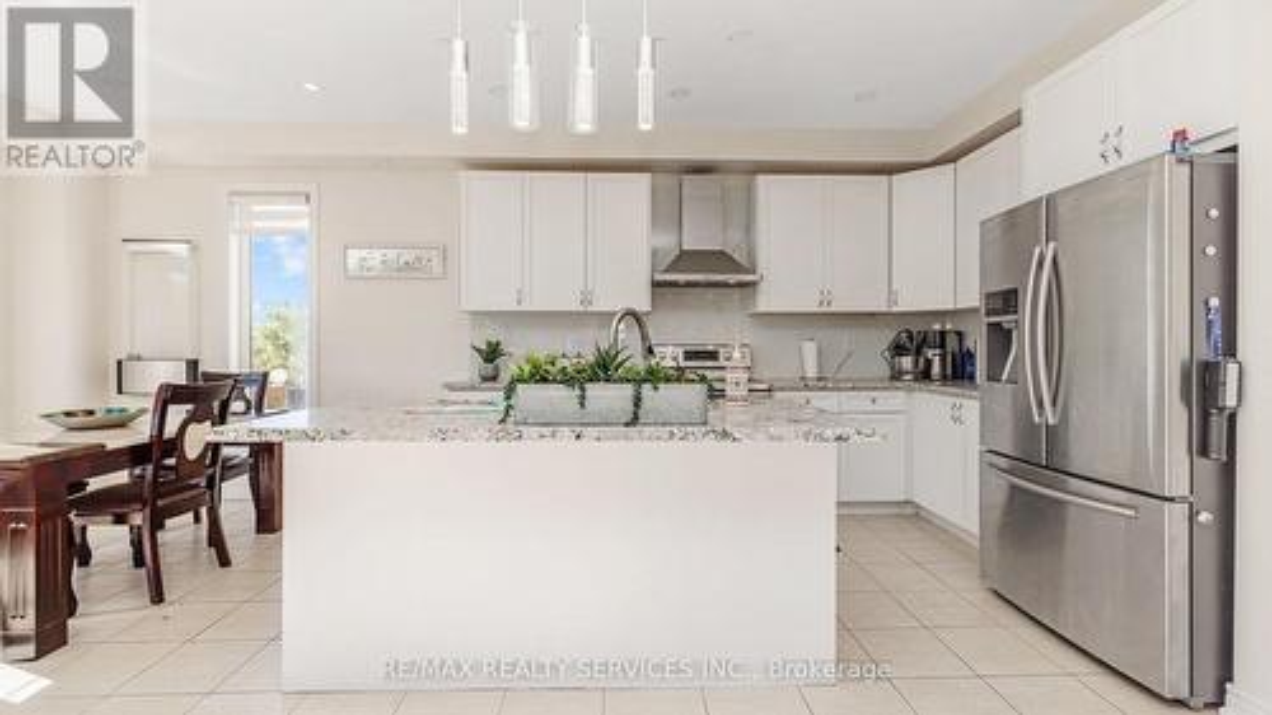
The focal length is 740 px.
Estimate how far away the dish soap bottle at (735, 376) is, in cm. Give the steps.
Endpoints: (738, 342), (735, 402)
Physical size ≈ 23.7 cm
Apparent size = √((738 - 735)² + (402 - 342)²) = 60 px
Distance from the camera = focal length × physical size / apparent size = 740 × 23.7 / 60 = 292.3 cm
